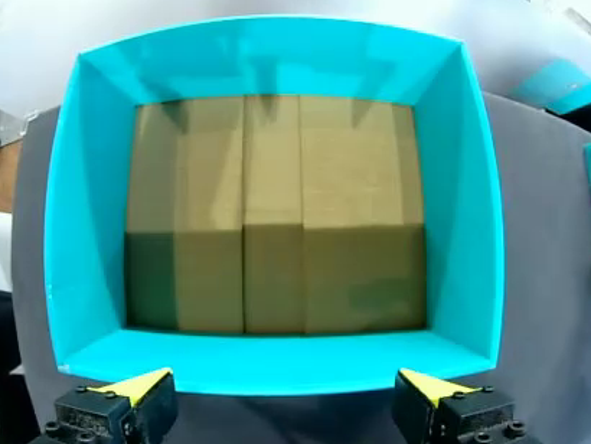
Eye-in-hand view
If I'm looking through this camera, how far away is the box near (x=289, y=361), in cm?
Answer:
24 centimetres
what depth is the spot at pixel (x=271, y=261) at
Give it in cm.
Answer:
33 centimetres
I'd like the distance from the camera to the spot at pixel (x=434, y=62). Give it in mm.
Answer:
262 millimetres
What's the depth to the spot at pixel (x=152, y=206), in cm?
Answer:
33 centimetres
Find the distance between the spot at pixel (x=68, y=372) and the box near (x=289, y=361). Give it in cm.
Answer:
19 centimetres
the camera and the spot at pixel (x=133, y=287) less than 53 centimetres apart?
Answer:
yes
